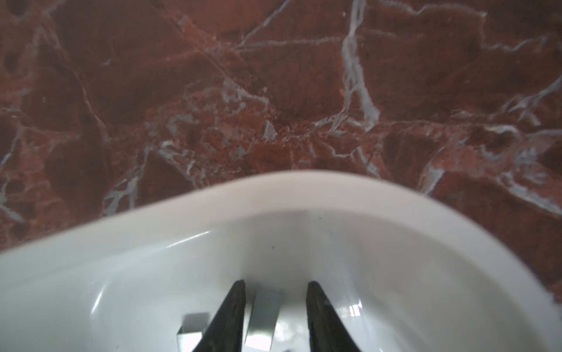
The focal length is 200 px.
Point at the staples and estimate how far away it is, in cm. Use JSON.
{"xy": [262, 317], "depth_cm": 9.6}
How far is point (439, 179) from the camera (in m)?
0.097
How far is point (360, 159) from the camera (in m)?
0.097
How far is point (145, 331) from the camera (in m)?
0.097
